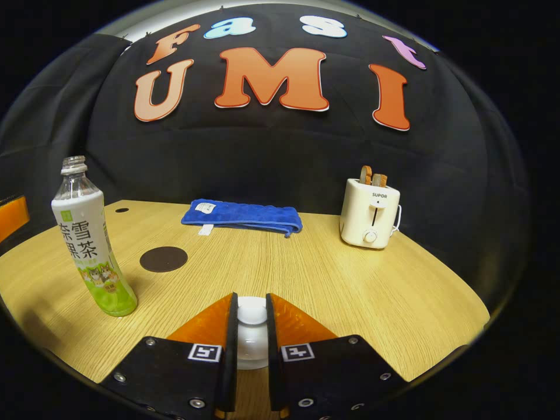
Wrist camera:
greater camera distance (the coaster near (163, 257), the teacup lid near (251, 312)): coaster
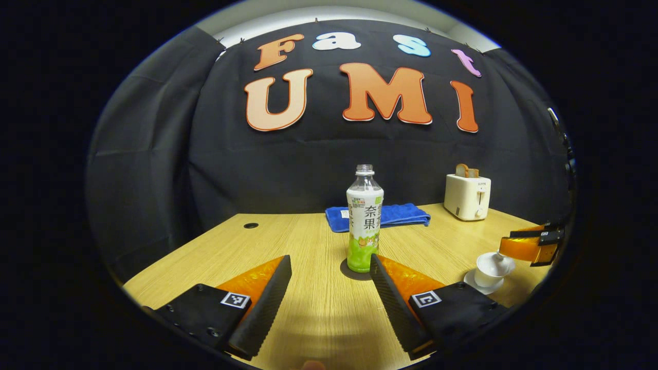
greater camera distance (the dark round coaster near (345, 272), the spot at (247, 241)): spot at (247, 241)
